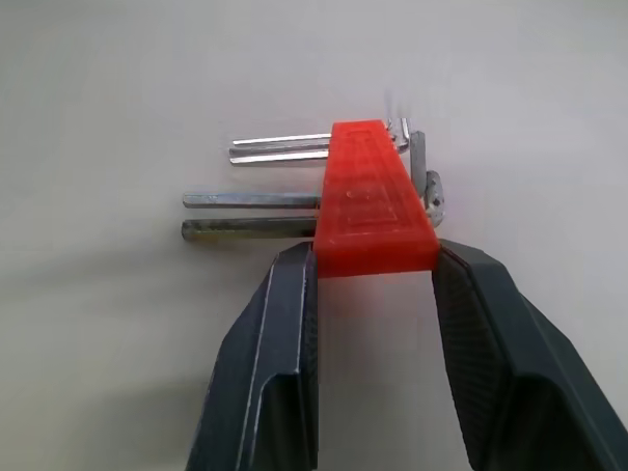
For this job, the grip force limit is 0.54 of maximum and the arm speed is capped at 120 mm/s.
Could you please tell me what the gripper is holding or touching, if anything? The gripper's jaws are at the near end of a red plastic hex key holder.
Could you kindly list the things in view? Red holder, metal hex keys, dark gripper jaws, pale surface
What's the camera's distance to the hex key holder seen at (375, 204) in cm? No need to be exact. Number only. 10
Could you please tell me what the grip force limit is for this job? The grip force limit is 0.54 of maximum.
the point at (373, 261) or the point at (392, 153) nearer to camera point at (373, 261)
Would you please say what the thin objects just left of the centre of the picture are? Metal hex keys
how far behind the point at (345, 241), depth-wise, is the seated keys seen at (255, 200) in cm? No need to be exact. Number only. 3
